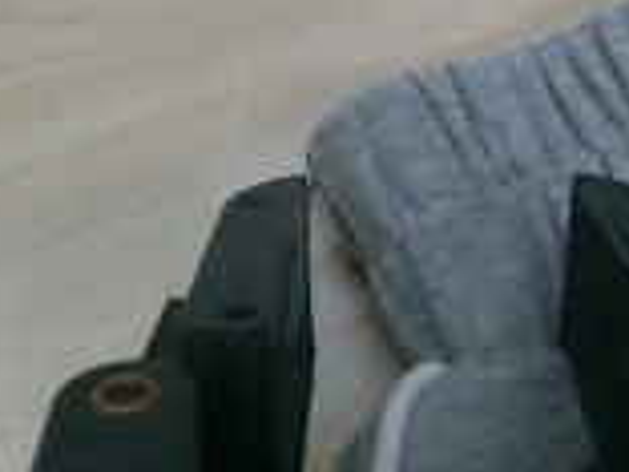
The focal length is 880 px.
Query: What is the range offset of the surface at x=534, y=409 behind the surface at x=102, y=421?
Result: 0.030 meters
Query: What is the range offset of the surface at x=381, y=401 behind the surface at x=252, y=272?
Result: 0.025 meters
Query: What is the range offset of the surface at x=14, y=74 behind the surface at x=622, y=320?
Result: 0.052 meters
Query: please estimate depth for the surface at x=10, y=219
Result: 0.125 meters
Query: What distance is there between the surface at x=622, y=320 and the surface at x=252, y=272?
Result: 0.034 meters
